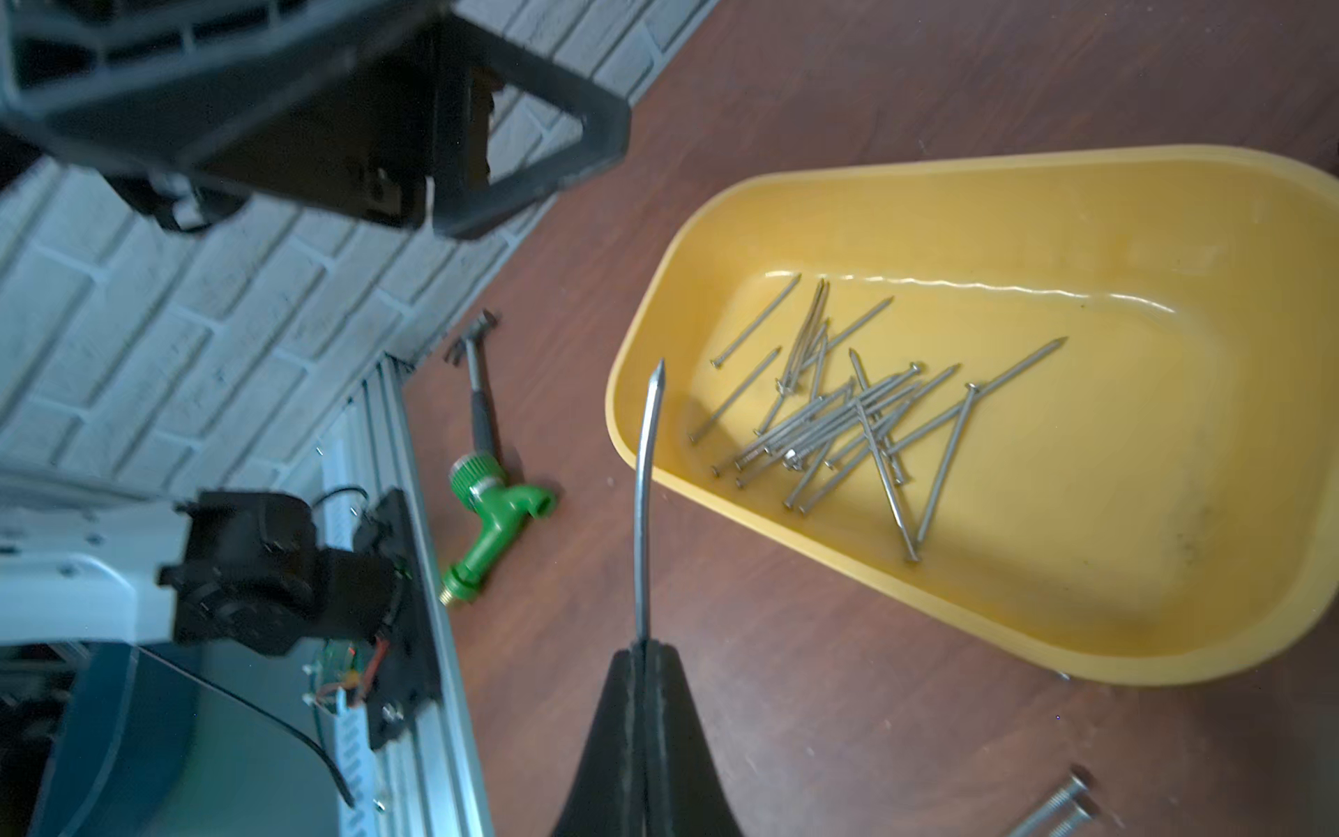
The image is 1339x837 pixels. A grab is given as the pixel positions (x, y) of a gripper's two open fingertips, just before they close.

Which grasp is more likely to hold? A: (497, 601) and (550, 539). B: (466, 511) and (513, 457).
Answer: B

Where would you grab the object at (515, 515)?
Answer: [[474, 525], [507, 444]]

